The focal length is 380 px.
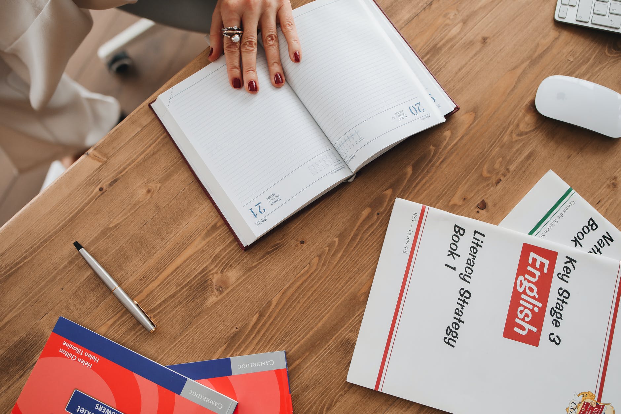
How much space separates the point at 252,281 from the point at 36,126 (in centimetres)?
66

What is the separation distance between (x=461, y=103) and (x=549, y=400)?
0.45 metres

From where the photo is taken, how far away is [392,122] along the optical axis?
0.56m

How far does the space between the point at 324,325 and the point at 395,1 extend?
550mm

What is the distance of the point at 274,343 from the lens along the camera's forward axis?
56 cm

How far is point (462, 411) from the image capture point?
0.53m

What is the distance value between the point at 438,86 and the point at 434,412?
49 cm

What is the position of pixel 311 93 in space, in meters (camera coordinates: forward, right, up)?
(0.59, 0.00, 0.17)

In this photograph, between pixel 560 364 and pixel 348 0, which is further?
pixel 348 0

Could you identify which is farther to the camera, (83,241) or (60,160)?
(60,160)

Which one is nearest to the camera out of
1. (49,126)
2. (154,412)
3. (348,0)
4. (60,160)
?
(154,412)

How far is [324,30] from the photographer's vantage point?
1.99ft

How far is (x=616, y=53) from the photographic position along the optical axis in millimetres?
639

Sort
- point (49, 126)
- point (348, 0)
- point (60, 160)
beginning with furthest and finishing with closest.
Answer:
point (60, 160)
point (49, 126)
point (348, 0)

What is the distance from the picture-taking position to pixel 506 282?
559 millimetres

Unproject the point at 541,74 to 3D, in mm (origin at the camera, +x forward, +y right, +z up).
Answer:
(633, 382, 219)

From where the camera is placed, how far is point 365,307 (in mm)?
570

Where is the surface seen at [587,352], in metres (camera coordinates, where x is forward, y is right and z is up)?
(0.54, 0.39, -0.20)

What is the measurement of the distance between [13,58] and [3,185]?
2.56 feet

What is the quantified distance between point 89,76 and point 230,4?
0.95 m

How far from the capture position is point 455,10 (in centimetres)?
65

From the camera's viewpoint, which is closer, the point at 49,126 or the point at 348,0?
the point at 348,0

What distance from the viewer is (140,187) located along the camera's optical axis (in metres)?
0.60
